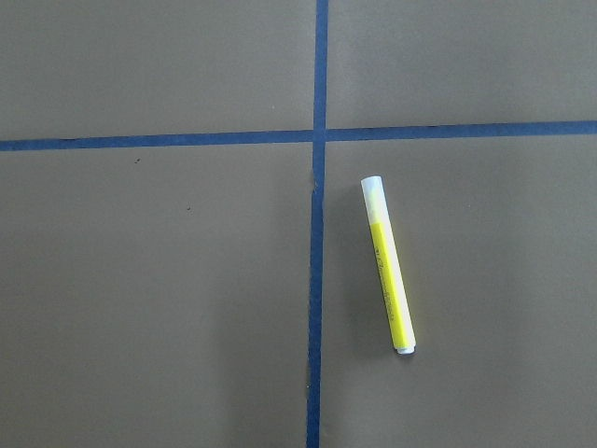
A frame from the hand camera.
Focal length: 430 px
The estimated depth of point (x=6, y=305) from the camera is 38 centimetres.
Point (x=557, y=207) is at a depth of 32 centimetres.
The range from the camera to point (x=580, y=150) is 32 centimetres.
From the viewpoint of this photo, point (x=454, y=174) is 33 centimetres away.
Seen from the camera, point (x=83, y=243) lies at a depth of 38 centimetres.
From the look of it, point (x=443, y=28) is 35 centimetres from the camera.
The camera sees point (x=197, y=296) at a depth of 36 centimetres.
